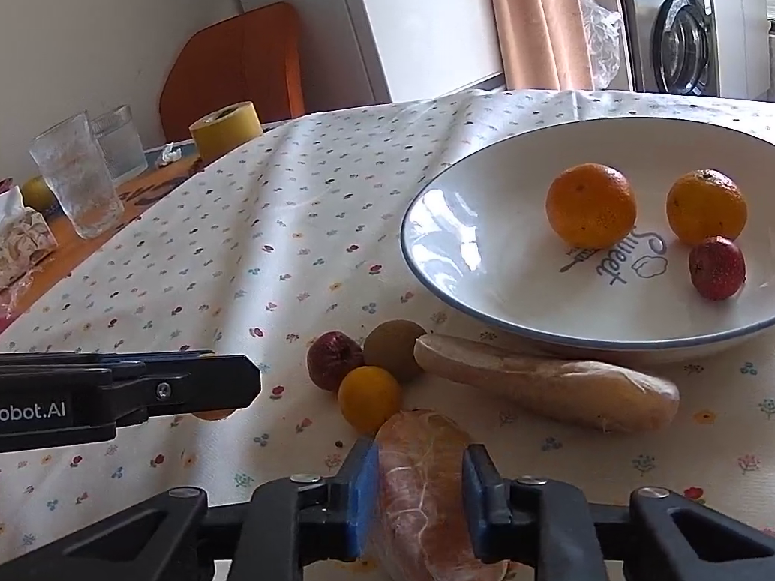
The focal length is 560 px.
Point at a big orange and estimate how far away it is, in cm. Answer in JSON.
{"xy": [590, 199], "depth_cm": 24.9}
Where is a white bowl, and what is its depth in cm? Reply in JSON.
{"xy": [478, 239], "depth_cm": 28.4}
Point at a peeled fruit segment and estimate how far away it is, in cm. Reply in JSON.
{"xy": [420, 531], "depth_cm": 11.5}
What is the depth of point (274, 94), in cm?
109.0
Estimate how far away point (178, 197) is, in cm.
49.9
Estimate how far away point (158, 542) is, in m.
0.071
